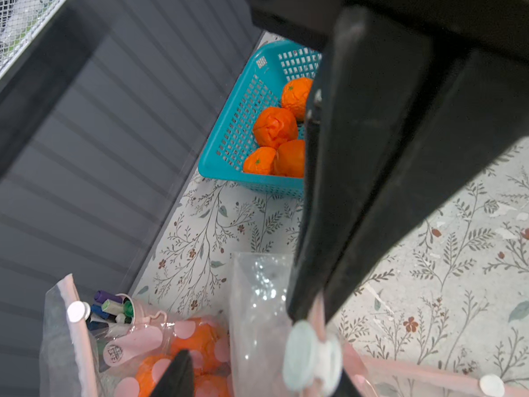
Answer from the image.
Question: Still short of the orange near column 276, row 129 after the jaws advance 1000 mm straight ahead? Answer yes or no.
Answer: no

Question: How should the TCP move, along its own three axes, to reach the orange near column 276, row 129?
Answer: 0.041 m right, 0.044 m down, 0.417 m forward

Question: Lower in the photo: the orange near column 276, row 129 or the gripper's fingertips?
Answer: the gripper's fingertips

